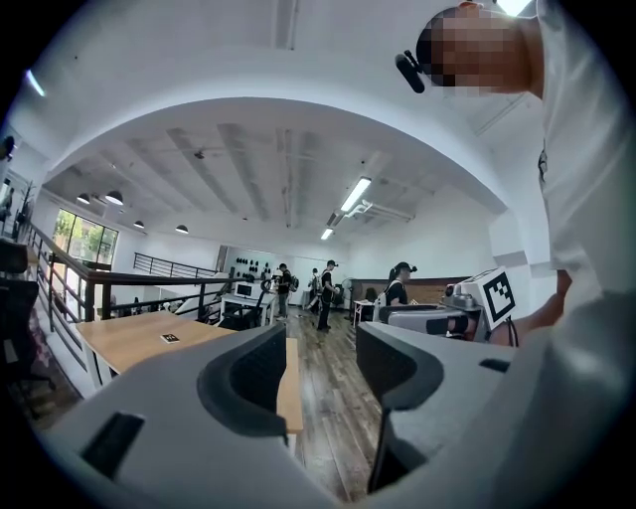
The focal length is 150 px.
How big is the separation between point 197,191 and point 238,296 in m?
4.67

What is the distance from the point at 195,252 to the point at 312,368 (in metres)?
6.51

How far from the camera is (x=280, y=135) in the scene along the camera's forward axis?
2.07 metres

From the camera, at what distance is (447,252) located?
2.15 metres

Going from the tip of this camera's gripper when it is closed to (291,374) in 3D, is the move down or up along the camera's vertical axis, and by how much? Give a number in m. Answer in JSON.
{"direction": "down", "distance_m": 0.542}

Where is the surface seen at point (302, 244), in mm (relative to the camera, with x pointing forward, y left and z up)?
(5839, 715, 310)

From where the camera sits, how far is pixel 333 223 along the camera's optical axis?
4077mm

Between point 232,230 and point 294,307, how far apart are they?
4022 millimetres

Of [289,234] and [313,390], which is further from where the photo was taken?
[289,234]

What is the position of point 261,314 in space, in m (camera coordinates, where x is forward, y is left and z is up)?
(2.278, 0.973, -1.037)

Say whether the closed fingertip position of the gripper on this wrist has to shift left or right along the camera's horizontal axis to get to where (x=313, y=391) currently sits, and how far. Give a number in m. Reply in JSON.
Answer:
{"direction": "left", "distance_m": 0.089}

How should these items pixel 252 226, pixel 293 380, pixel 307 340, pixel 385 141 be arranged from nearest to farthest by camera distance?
pixel 293 380 < pixel 385 141 < pixel 307 340 < pixel 252 226

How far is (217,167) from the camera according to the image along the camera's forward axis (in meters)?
3.25

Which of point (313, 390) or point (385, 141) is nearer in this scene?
point (385, 141)

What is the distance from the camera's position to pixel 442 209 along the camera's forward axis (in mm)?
2278

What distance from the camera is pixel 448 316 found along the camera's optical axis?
147mm

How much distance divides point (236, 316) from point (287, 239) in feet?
14.33

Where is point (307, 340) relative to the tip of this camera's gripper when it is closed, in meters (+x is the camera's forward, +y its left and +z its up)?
(2.639, 0.274, -1.726)

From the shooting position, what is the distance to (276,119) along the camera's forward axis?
0.76 m

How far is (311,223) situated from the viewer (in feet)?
19.09

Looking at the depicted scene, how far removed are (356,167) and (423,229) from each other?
1867 mm

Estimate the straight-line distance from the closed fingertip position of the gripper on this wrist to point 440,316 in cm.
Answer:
15.1

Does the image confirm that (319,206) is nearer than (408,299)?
No

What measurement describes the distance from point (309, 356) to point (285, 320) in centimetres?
194.8

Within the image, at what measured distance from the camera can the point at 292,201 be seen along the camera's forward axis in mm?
4188

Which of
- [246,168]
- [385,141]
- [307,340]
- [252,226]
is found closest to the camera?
[385,141]

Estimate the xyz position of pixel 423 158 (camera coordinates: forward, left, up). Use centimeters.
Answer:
(88.1, -76.6, 69.7)
